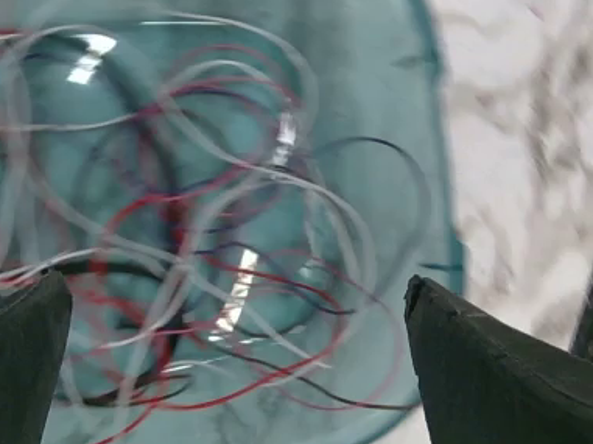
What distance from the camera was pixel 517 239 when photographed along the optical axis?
41.0 cm

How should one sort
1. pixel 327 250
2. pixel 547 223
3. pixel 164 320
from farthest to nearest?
1. pixel 547 223
2. pixel 327 250
3. pixel 164 320

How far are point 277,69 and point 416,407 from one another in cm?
22.6

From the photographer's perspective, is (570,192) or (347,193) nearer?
(347,193)

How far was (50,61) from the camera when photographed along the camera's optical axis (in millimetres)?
305

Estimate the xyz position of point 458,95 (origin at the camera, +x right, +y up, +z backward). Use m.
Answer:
(0.101, 0.079, -0.389)

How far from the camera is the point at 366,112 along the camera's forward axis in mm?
368

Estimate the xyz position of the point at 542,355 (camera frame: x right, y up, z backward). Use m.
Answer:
(0.038, -0.021, -0.097)

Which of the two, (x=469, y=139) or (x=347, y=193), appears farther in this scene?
(x=469, y=139)

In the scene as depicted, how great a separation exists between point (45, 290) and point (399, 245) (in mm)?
274

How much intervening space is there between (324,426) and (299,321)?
6.7 centimetres

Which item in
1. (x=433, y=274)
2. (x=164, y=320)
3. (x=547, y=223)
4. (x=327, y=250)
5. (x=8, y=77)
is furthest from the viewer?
(x=547, y=223)

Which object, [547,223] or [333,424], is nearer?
[333,424]

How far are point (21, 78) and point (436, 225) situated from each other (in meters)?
0.26

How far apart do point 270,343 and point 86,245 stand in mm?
118

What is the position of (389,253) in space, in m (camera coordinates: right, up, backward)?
(0.057, -0.019, -0.378)

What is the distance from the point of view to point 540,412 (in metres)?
0.08

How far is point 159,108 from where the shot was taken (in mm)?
326

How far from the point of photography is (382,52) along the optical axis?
369mm

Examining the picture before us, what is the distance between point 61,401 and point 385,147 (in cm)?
23.4

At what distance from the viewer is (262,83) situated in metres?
0.34

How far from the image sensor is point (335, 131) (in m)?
0.36

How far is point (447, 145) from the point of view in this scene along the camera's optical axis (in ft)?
1.27
